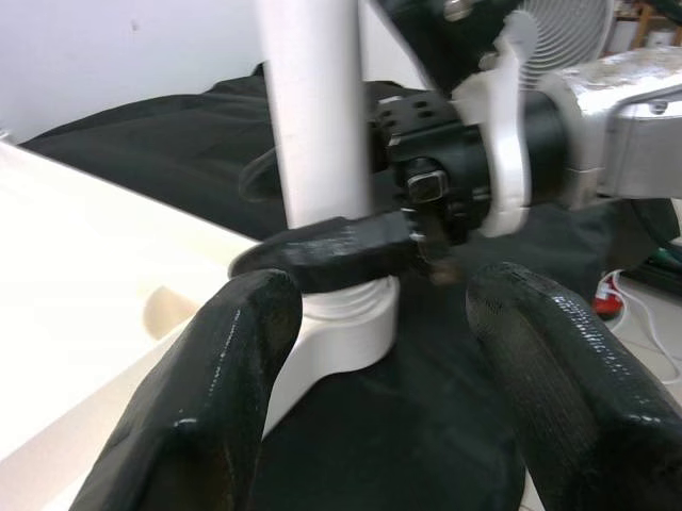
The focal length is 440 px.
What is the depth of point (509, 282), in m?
0.085
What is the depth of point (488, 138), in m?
0.159
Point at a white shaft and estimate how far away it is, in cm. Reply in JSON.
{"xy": [311, 37], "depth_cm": 15.8}
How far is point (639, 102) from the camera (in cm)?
15.7
